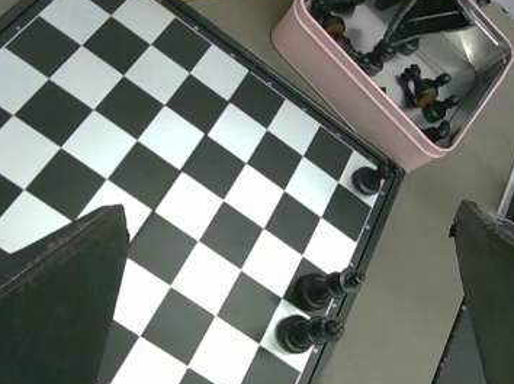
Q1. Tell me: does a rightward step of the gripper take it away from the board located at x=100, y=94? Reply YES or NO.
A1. YES

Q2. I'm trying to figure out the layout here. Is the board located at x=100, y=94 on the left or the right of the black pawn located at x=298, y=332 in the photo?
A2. left

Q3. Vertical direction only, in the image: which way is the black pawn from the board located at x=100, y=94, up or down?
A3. down

